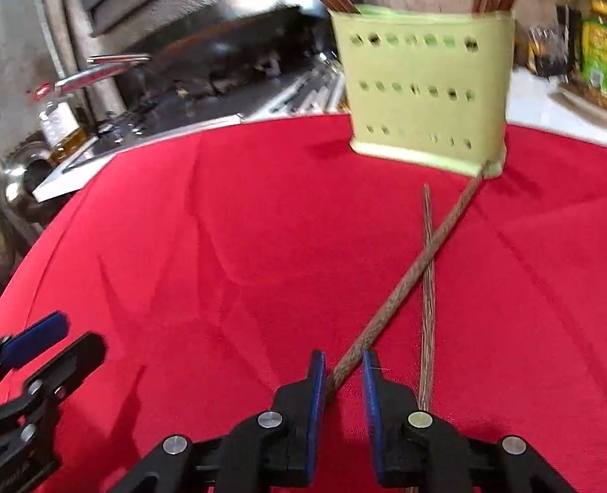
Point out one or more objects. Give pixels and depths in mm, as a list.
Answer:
- red cloth (136,266): 241 mm
- green holder (426,90): 200 mm

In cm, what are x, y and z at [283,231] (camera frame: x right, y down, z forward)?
(-1.4, -1.0, 22.0)

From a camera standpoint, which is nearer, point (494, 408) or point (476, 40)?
point (494, 408)

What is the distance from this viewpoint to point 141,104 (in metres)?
0.78

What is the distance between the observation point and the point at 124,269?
9.56 inches

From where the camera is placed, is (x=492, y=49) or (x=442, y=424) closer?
(x=442, y=424)

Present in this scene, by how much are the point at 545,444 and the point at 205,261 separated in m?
0.23

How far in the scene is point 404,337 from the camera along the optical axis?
0.462 feet

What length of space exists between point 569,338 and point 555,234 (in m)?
0.08

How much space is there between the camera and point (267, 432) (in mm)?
69

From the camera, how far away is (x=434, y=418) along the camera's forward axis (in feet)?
0.23

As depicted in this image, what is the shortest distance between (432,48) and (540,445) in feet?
0.80

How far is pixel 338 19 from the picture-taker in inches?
7.68

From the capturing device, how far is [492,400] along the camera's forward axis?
106 millimetres

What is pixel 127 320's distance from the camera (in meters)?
0.20

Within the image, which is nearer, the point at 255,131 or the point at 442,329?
the point at 442,329

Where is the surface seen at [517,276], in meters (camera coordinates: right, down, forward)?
(0.122, 0.014, 0.146)

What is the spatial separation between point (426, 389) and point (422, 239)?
9.7 centimetres
